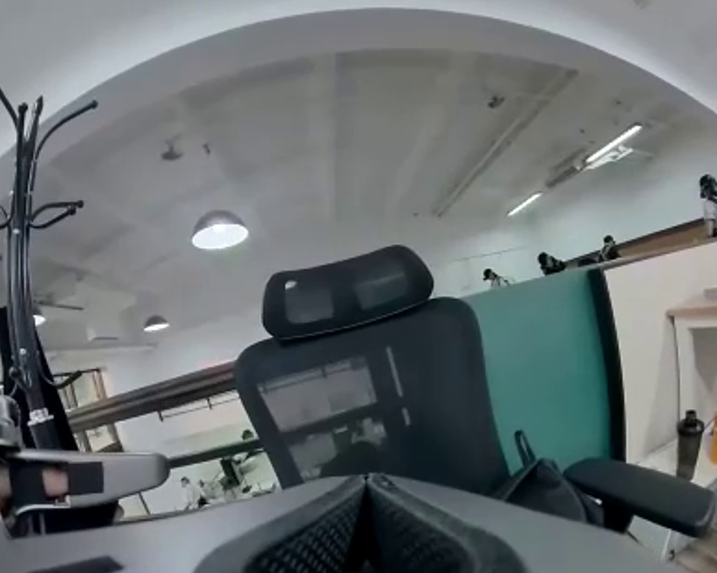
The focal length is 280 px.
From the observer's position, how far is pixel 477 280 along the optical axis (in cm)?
567.6

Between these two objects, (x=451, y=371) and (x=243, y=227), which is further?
(x=243, y=227)

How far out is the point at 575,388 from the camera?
0.68 metres

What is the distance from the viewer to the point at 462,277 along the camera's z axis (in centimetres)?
566.7

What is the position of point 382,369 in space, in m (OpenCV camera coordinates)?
(0.047, 0.163, 0.530)

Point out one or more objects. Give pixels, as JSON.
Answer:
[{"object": "coat rack", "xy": [25, 314]}]

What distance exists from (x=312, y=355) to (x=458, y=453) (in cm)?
34.8

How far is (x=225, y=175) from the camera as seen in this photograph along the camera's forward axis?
3401 millimetres

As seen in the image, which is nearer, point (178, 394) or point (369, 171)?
point (178, 394)

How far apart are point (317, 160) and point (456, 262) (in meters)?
3.42

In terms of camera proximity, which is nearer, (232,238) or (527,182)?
(232,238)

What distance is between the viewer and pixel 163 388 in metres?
0.65

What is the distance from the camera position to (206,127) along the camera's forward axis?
2.66m

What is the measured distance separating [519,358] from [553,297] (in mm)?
216

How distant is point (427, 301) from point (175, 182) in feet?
12.15

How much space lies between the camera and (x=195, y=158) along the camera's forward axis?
2.93 meters

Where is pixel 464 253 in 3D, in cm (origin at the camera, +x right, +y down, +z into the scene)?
(220.9, -74.4, 574.9)

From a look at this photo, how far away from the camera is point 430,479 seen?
17.09 inches
